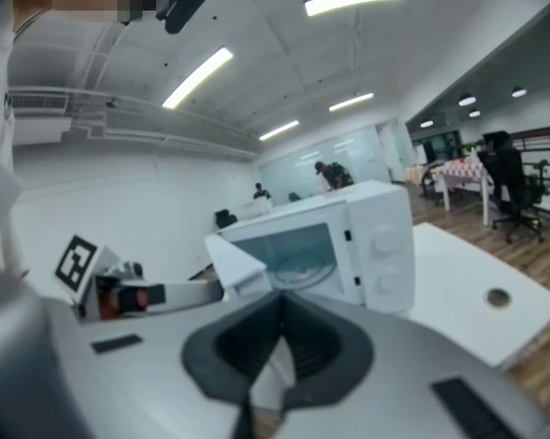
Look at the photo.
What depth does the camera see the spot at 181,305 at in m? ~0.14 m
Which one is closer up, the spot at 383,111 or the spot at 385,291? The spot at 385,291
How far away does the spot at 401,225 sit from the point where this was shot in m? ~0.21 m
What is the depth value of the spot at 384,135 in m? ~4.24 m
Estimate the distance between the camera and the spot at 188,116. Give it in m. ~3.26 m
